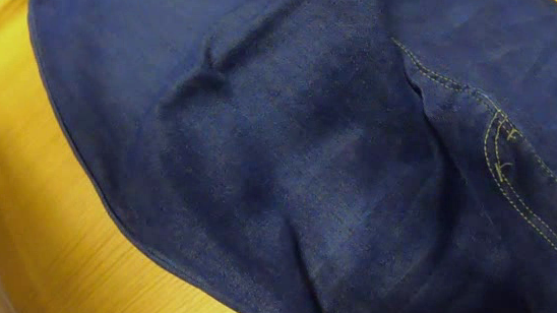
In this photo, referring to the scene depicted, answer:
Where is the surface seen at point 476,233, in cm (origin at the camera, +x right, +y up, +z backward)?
(8.6, -3.6, -12.0)

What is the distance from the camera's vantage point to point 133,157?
0.159 m

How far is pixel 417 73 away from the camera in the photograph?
0.507ft

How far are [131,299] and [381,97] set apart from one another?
170 mm

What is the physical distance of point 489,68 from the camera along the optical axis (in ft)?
0.496

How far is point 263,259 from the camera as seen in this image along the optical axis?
0.128 m

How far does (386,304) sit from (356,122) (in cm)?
9.2

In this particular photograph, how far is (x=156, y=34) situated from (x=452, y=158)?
19.6 centimetres

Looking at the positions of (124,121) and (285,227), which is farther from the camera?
(124,121)

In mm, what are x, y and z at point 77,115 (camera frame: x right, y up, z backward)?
(-130, 36, -180)

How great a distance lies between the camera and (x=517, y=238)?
0.113 meters

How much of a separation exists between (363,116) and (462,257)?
86mm

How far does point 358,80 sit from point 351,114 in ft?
0.070

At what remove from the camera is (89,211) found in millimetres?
160

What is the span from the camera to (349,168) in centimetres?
13.9

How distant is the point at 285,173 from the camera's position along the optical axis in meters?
0.143

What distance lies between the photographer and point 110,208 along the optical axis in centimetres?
15.2

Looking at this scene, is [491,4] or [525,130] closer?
[525,130]

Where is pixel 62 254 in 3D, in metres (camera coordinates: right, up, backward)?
(-0.132, -0.057, -0.154)
